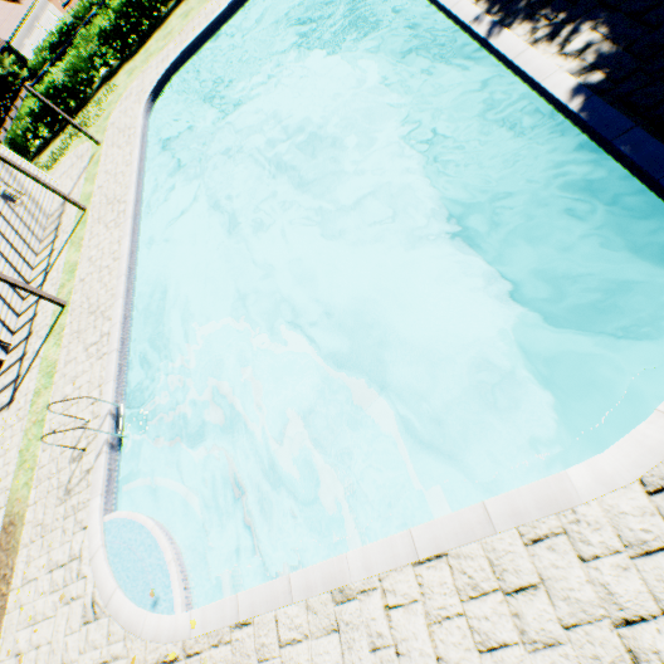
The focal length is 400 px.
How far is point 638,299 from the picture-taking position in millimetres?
5798

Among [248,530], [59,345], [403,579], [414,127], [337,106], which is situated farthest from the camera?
[337,106]

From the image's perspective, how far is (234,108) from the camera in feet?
62.8

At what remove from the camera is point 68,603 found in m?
6.88

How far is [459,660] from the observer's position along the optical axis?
3.63 meters

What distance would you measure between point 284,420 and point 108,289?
6.97 meters

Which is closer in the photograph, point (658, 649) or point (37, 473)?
point (658, 649)

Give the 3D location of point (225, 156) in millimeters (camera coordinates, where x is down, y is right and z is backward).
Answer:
(-7484, -4528, -17274)

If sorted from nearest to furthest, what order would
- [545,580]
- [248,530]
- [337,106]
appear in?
[545,580] < [248,530] < [337,106]

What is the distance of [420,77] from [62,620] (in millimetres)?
14892

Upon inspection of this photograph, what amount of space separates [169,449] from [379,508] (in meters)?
4.53

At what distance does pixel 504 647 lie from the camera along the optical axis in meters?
3.49

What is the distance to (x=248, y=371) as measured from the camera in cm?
940

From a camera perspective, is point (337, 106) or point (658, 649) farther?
point (337, 106)

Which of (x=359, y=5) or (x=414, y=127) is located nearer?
(x=414, y=127)

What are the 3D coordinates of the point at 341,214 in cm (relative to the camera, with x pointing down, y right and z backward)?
(-315, 26, -1080)

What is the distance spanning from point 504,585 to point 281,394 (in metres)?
5.65

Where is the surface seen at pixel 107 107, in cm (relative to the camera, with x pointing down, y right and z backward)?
(-1122, -1122, -2037)

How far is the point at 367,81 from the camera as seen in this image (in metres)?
13.3

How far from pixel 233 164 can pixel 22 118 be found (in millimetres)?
17314

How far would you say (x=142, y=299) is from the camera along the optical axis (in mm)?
11148

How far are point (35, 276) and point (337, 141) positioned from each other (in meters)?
12.3

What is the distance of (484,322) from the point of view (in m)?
7.02
